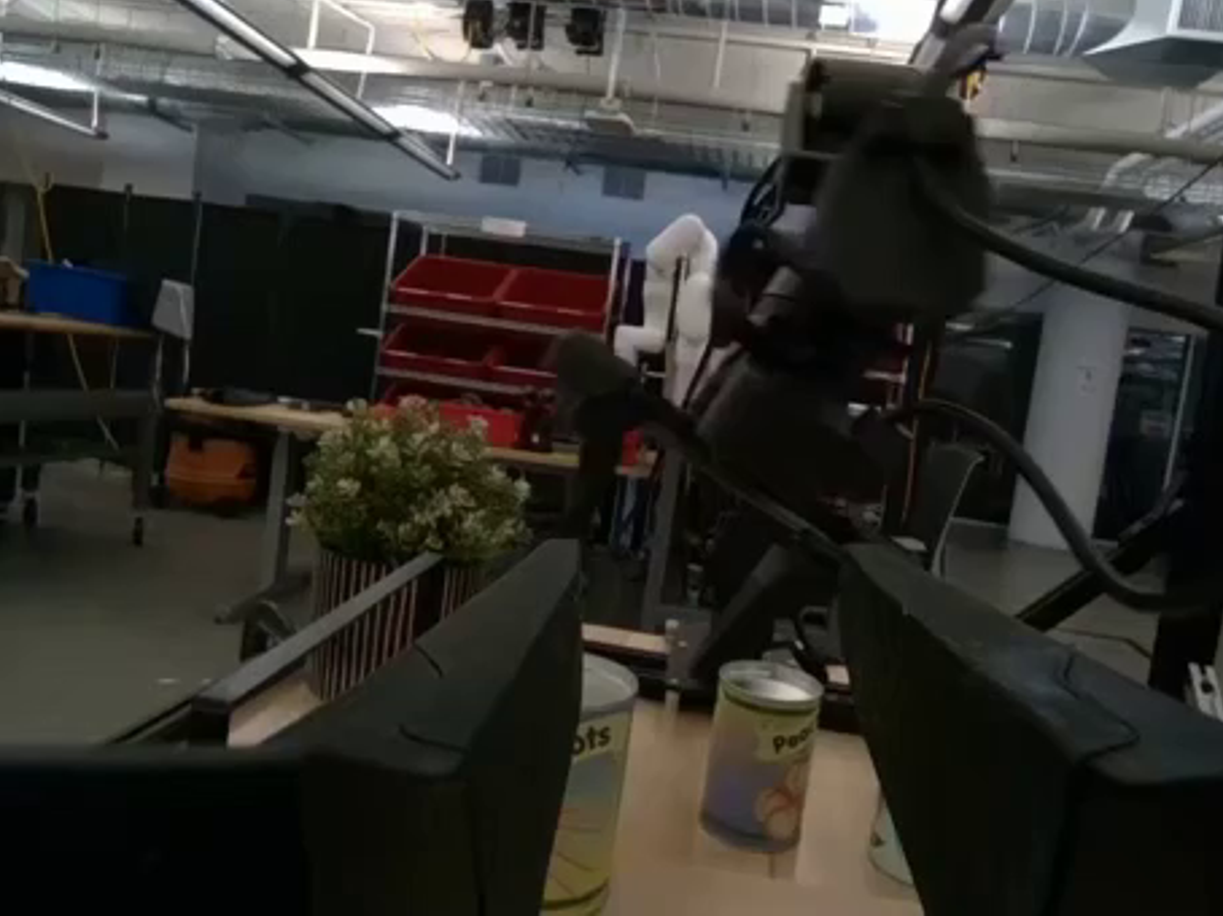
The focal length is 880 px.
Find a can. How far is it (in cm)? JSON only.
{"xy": [766, 696], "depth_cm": 54.6}
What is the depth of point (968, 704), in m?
0.076
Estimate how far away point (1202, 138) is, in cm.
421.2
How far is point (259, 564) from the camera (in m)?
3.953
